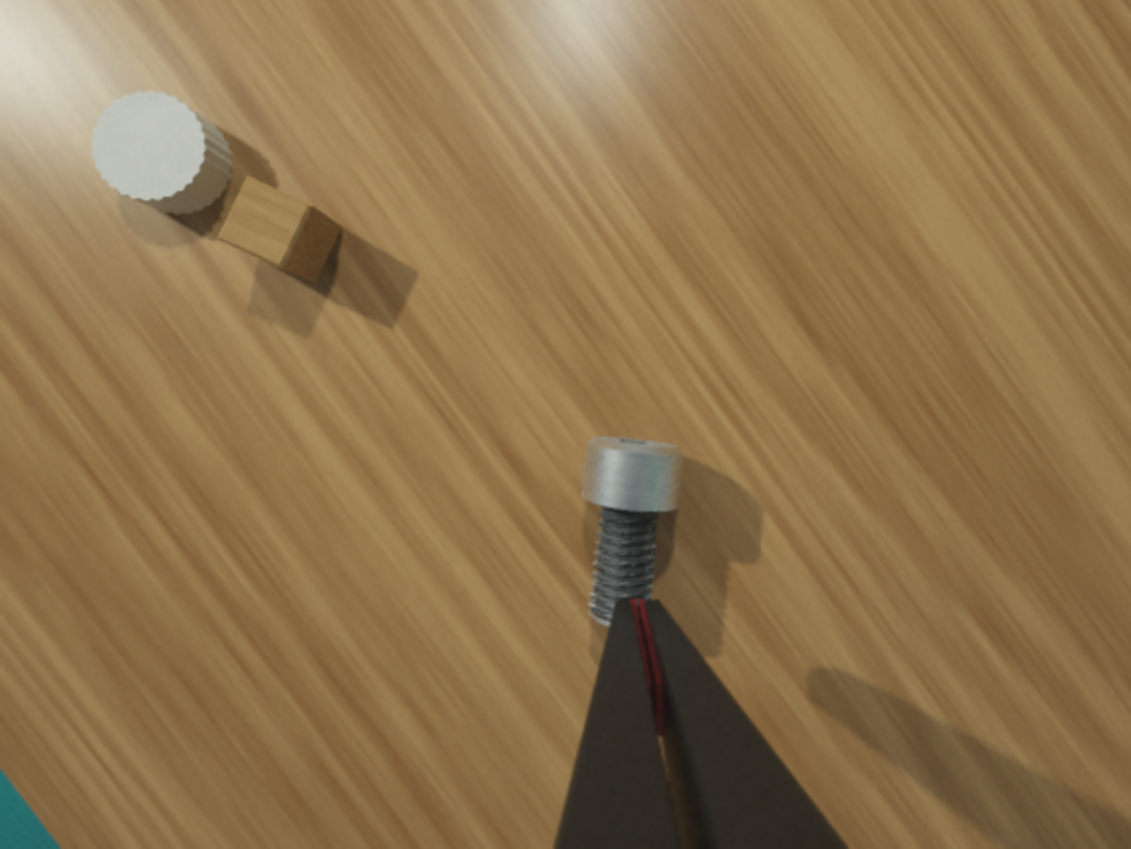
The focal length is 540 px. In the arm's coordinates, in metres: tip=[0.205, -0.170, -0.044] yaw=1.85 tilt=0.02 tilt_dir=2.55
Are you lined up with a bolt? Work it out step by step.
Bolt: pixel (628, 531)
Spot straight below the gripper: (628, 582)
Offset right in the image ≈ 0.000 m
Offset up in the image ≈ 0.016 m
Image right, in the arm's axes = (cos(yaw), sin(yaw)) = (cos(1.85), sin(1.85)) = (-0.276, 0.961)
Image up, in the arm's axes = (-sin(yaw), cos(yaw)) = (-0.961, -0.276)
Move = offset right × image right + offset up × image up = 0.000 × (-0.276, 0.961) + 0.016 × (-0.961, -0.276) = (-0.015, -0.004) m
New position = tip + move = (0.205, -0.170) + (-0.015, -0.004) = (0.190, -0.174) m
Length of the move = √((-0.015)² + (-0.004)²) = 0.016 m
Lined up (within 0.02 m)? 0.016 < 0.02, so yes
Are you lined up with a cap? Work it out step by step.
Cap: pixel (161, 153)
Spot straight below the gripper: (628, 582)
Offset right in the image ≈ -0.145 m
Offset up in the image ≈ 0.135 m
Image right, in the arm's axes = (cos(yaw), sin(yaw)) = (cos(1.85), sin(1.85)) = (-0.276, 0.961)
Image up, in the arm's axes = (-sin(yaw), cos(yaw)) = (-0.961, -0.276)
Move = offset right × image right + offset up × image up = -0.145 × (-0.276, 0.961) + 0.135 × (-0.961, -0.276) = (-0.090, -0.177) m
New position = tip + move = (0.205, -0.170) + (-0.090, -0.177) = (0.115, -0.347) m
Length of the move = √((-0.090)² + (-0.177)²) = 0.199 m
Lined up (within 0.02 m)? 0.199 ≥ 0.02, so no
